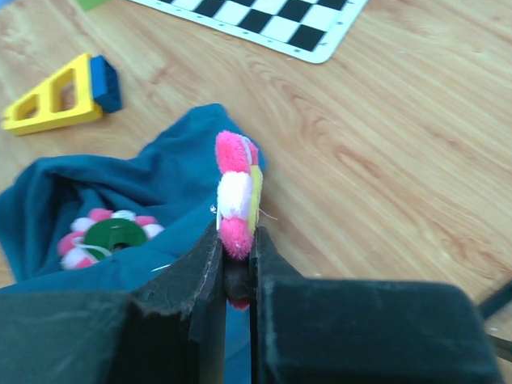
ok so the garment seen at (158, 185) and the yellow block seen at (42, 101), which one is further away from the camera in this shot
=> The yellow block, by depth.
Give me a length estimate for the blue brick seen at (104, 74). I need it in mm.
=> I make the blue brick seen at (104, 74) about 71 mm.
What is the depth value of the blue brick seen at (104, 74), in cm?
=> Roughly 40.5 cm.
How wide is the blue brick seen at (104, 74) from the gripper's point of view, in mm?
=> 33 mm
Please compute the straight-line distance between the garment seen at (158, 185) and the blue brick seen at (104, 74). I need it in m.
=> It's about 0.168 m.
